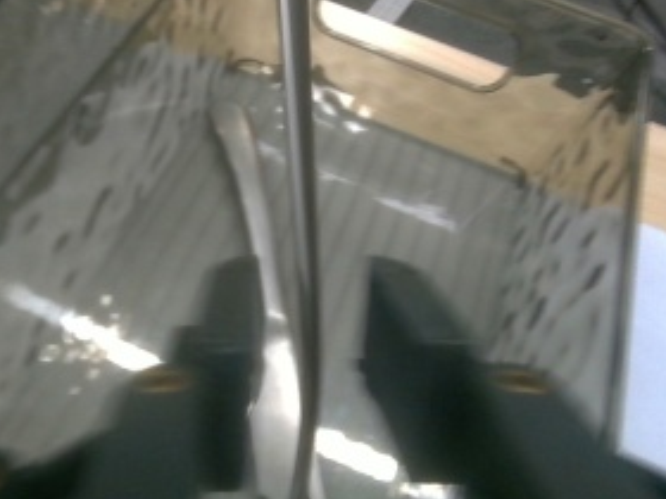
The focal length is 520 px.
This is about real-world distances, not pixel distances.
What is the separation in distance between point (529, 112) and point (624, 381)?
13.6 cm

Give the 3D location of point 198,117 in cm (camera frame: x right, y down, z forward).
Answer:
(-6.0, -5.9, 22.8)

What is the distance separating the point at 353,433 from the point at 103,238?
12.0 centimetres

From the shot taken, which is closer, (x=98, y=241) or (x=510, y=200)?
(x=98, y=241)

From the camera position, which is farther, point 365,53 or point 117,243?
point 365,53

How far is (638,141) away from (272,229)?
4.98 inches

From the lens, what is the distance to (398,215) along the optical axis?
23.4cm

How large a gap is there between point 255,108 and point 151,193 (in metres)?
0.065

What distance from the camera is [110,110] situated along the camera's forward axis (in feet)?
0.697

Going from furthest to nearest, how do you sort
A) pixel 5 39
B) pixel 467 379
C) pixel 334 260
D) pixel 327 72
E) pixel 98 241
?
pixel 327 72, pixel 334 260, pixel 98 241, pixel 5 39, pixel 467 379

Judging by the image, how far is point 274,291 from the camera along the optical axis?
0.645 feet

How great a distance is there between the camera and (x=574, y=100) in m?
0.224

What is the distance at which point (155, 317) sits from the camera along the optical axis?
18.7 centimetres

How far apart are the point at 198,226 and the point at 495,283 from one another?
0.127 metres

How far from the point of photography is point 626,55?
0.672 ft

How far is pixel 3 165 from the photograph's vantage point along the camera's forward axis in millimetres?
173

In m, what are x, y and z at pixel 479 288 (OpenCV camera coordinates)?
(0.060, 0.017, 0.226)

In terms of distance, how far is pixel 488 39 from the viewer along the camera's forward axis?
0.703 feet

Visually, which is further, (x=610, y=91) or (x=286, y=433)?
(x=610, y=91)

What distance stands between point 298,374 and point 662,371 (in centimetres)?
15.3

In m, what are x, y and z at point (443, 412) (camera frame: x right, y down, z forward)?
(0.016, 0.024, 0.078)

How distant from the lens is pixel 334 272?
213 mm

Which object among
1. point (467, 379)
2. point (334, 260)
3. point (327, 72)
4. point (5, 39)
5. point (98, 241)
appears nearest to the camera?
point (467, 379)
